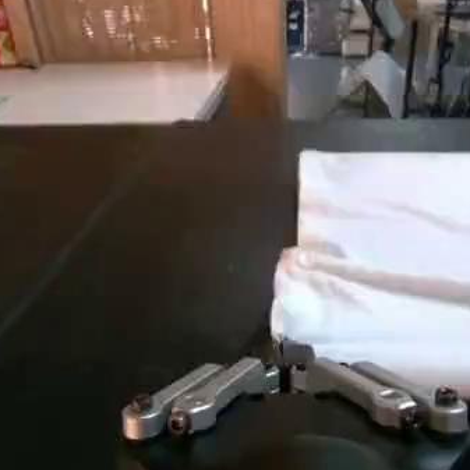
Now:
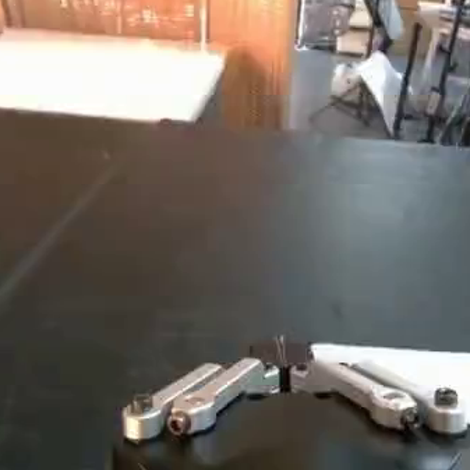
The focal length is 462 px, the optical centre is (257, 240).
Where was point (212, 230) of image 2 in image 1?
[219, 188]
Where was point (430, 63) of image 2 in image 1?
[432, 57]
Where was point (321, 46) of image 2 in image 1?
[327, 52]
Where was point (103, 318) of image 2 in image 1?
[150, 237]
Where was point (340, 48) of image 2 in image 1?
[345, 51]
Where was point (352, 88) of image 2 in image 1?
[357, 89]
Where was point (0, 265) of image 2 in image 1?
[79, 217]
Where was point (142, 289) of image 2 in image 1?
[173, 222]
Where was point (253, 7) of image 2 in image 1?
[248, 25]
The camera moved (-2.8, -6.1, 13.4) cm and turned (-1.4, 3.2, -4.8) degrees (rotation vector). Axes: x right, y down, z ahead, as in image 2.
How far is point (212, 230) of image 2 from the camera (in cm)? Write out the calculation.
In image 1: (219, 188)
Lens distortion: small
With the camera's turn undone = (219, 188) rotated by (1.4, -3.2, 4.8) degrees = (198, 172)
Parallax in y = 172 - 230 = -58 px
Pixels from centre = 172 - 240 = -68 px
Depth = (focal length × move down - pixels from centre × move ahead) / parallax = (462 × (-6.1) - (-68) × 13.4) / (-58) = (-2818.2 - (-911.2)) / (-58) = -1907 / (-58) = 32.9 cm
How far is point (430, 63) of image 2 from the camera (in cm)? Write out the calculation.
In image 1: (432, 57)
Lens distortion: small
With the camera's turn undone = (432, 57) rotated by (1.4, -3.2, 4.8) degrees = (419, 62)
Parallax in x = 419 - 430 = -11 px
Pixels from centre = 419 - 257 = 162 px
Depth = (focal length × move right - pixels from centre × move ahead) / parallax = (462 × (-2.8) - 162 × 13.4) / (-11) = (-1293.6 - 2170.8) / (-11) = -3464.4 / (-11) = 314.9 cm
